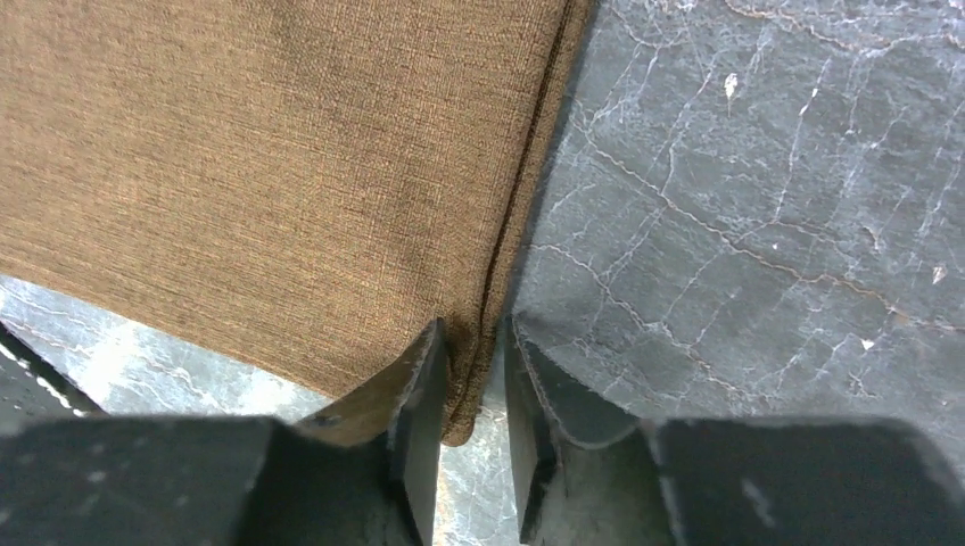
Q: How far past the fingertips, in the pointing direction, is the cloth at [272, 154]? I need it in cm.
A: 4.9 centimetres
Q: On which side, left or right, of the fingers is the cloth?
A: left
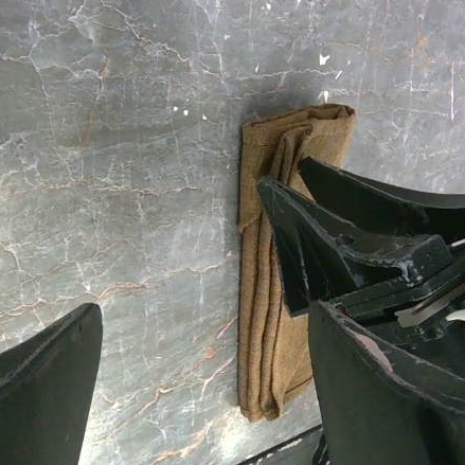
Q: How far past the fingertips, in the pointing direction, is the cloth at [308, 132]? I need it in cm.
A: 15.0 centimetres
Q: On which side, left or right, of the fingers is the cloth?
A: right
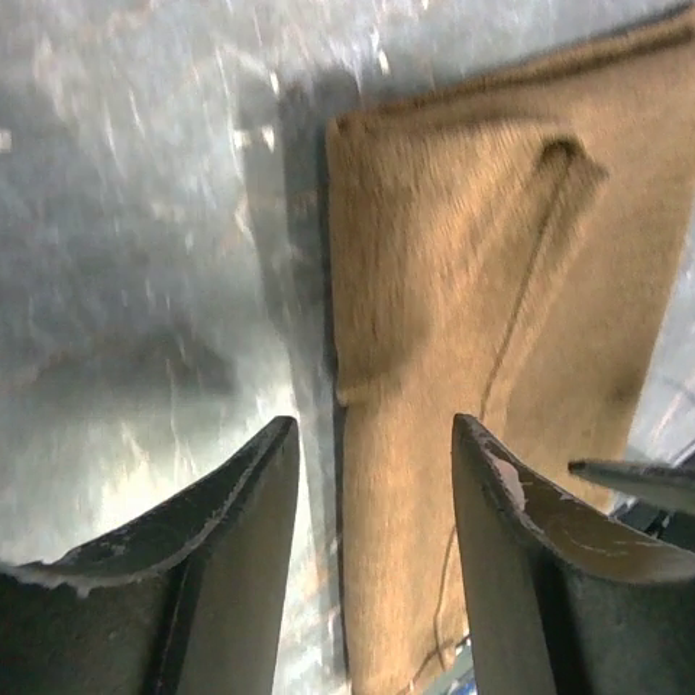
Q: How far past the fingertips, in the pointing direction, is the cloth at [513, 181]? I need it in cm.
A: 5.0 centimetres
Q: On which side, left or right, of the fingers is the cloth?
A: right
